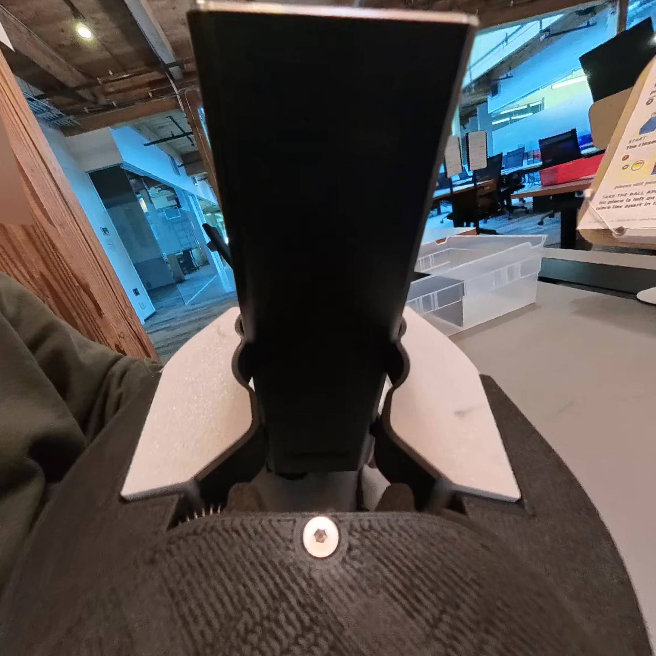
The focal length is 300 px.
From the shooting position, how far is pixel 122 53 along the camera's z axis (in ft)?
12.320

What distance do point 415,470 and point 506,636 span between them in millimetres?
29

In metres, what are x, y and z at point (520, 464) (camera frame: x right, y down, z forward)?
(0.042, 0.030, 0.066)

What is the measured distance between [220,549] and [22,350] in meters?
0.347

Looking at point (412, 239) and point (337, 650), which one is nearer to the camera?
point (337, 650)

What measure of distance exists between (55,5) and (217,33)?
4.961 meters

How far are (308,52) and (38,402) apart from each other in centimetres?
35.8

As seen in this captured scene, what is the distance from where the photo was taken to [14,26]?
284.8cm

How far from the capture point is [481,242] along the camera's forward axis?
0.542 m

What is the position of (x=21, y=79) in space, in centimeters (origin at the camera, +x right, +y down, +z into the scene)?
(-357.9, -290.1, 340.7)

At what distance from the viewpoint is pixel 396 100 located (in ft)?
0.199

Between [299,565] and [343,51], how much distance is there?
0.089 meters

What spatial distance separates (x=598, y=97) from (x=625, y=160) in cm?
182.1

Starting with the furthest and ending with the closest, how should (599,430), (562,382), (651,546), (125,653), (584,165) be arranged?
1. (584,165)
2. (562,382)
3. (599,430)
4. (651,546)
5. (125,653)

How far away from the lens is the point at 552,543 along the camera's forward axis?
0.054 meters

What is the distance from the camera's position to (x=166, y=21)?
346.6 cm

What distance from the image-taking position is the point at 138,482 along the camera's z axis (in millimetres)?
60

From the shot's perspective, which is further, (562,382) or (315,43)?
(562,382)

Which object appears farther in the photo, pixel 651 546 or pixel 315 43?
pixel 651 546

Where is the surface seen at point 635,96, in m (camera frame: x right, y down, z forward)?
(0.372, -0.281, 0.373)

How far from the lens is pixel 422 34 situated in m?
0.054

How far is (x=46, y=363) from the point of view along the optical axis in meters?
0.308

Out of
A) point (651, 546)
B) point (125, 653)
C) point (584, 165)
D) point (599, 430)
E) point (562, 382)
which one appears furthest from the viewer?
point (584, 165)
